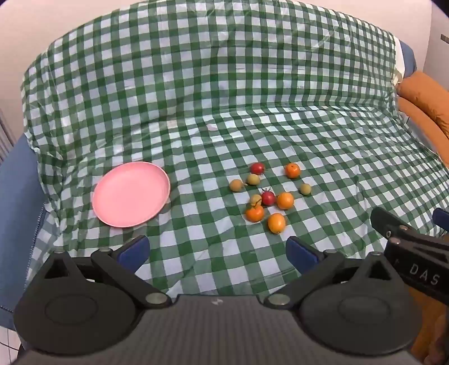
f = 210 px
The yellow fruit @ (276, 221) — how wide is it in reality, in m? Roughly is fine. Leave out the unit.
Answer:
0.04
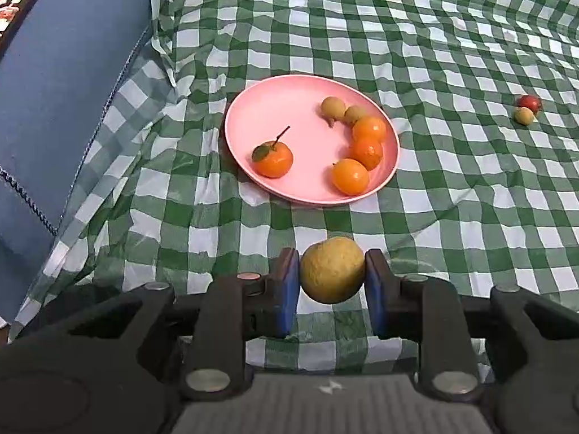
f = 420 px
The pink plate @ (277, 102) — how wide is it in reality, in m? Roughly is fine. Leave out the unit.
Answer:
0.20
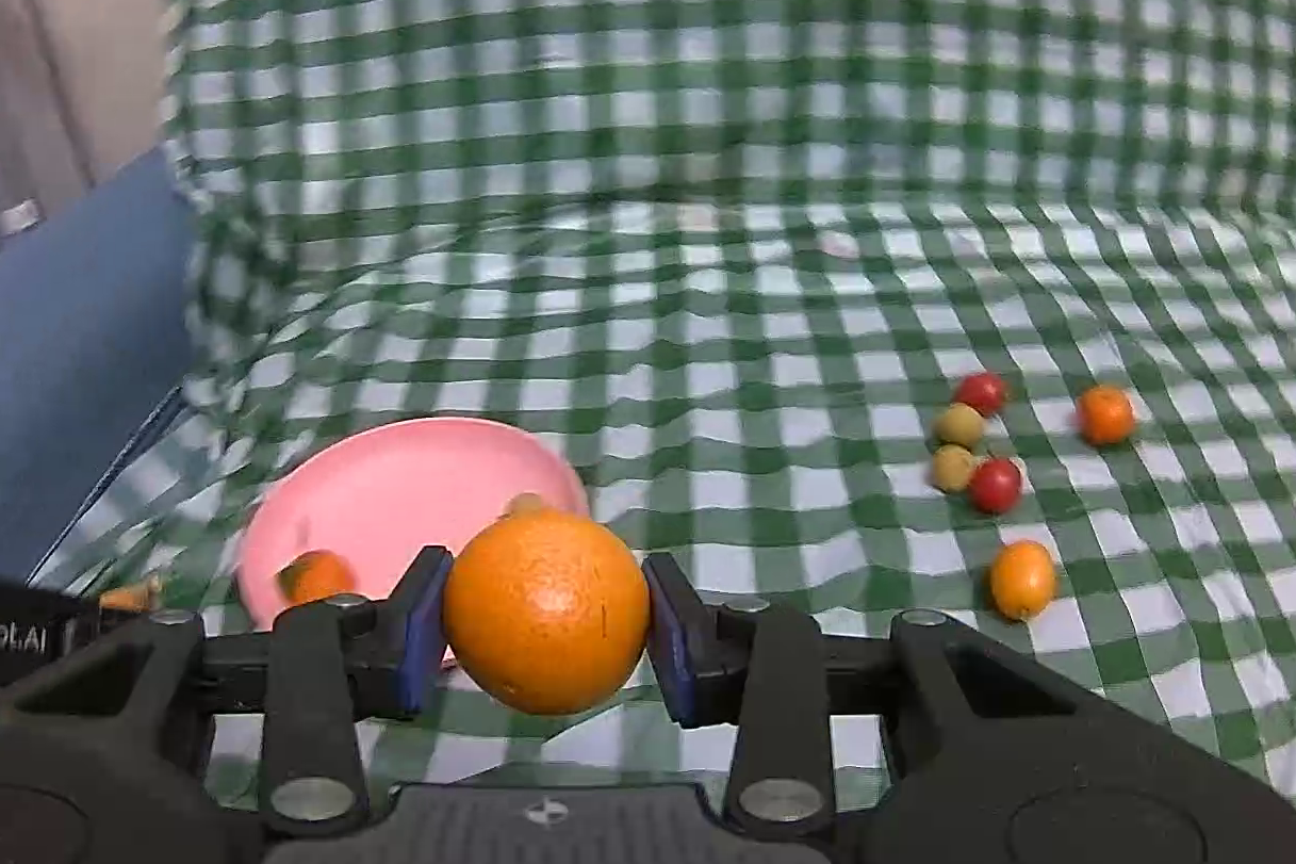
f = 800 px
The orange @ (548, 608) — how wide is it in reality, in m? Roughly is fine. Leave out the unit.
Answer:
0.03
